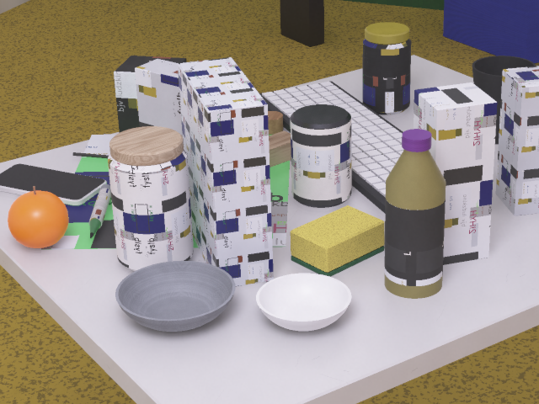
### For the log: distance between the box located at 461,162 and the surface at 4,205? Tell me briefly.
Around 1.9 feet, point to point.

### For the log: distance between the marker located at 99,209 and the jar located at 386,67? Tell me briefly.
Around 1.6 feet, point to point.

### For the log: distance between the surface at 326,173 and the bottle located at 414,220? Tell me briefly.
Around 0.8 feet, point to point.

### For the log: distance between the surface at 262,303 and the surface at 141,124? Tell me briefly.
Around 1.1 feet, point to point.

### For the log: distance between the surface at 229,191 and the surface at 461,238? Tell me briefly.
Around 0.9 feet, point to point.

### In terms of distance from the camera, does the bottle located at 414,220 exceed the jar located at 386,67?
No

